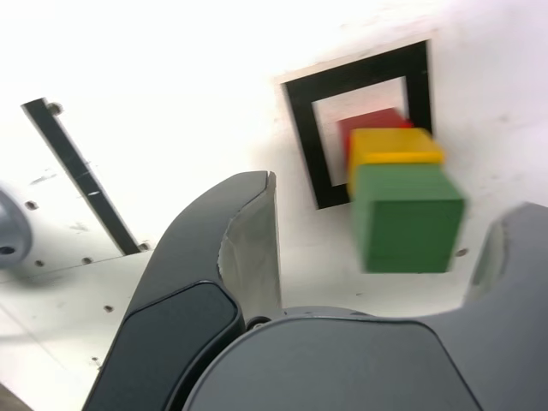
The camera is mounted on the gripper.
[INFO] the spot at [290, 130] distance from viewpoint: 25 cm
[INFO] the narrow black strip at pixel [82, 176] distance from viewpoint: 28 cm
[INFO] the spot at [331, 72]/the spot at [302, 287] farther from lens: The spot at [302, 287]
